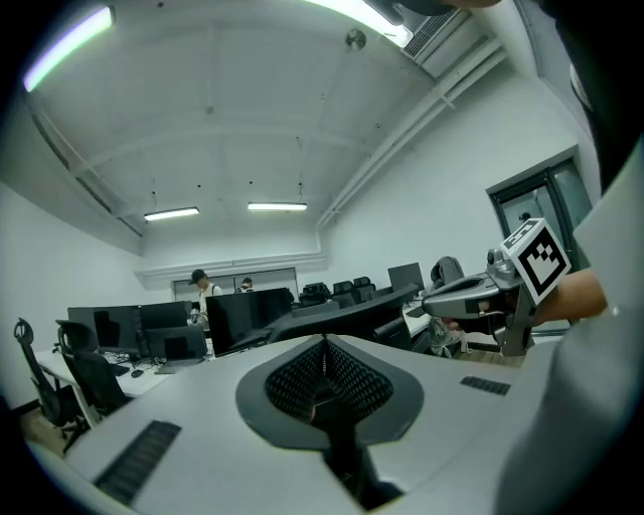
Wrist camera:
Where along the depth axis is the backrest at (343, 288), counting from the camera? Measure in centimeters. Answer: 233.5
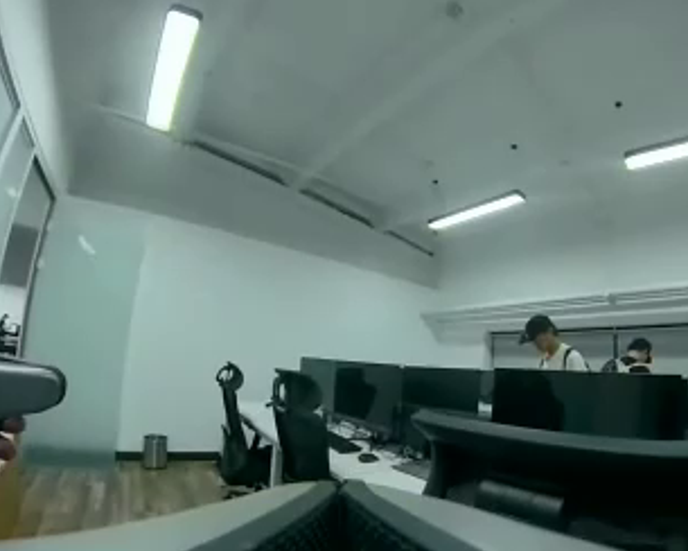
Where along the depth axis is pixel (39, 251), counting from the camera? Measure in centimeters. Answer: 254.2
